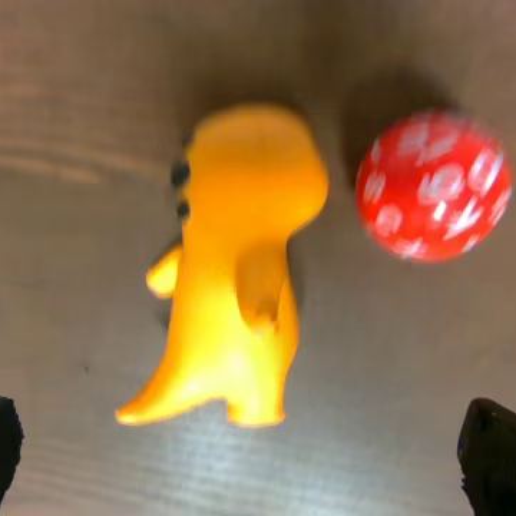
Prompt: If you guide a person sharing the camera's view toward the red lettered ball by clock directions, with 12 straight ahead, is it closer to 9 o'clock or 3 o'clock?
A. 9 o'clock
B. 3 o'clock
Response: B. 3 o'clock

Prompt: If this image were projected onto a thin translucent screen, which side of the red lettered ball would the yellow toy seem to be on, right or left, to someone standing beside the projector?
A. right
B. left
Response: B. left

